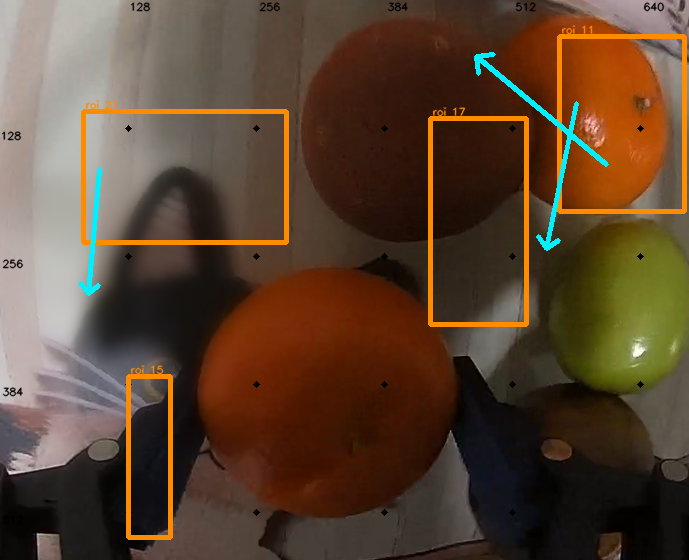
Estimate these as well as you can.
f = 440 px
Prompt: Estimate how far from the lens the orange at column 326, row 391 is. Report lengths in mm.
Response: 85

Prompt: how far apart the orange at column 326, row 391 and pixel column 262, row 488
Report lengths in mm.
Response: 31

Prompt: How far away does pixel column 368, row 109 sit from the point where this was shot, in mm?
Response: 79

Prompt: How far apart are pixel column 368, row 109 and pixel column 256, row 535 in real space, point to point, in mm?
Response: 147

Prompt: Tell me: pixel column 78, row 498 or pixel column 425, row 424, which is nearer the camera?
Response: pixel column 78, row 498

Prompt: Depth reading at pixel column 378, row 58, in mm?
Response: 78

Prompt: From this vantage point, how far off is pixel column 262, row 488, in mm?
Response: 91

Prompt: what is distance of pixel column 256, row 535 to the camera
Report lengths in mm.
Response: 140

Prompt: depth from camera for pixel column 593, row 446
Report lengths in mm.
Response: 107

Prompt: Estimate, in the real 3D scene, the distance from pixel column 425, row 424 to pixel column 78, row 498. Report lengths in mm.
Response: 73

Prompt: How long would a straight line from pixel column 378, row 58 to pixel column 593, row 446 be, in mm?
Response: 118

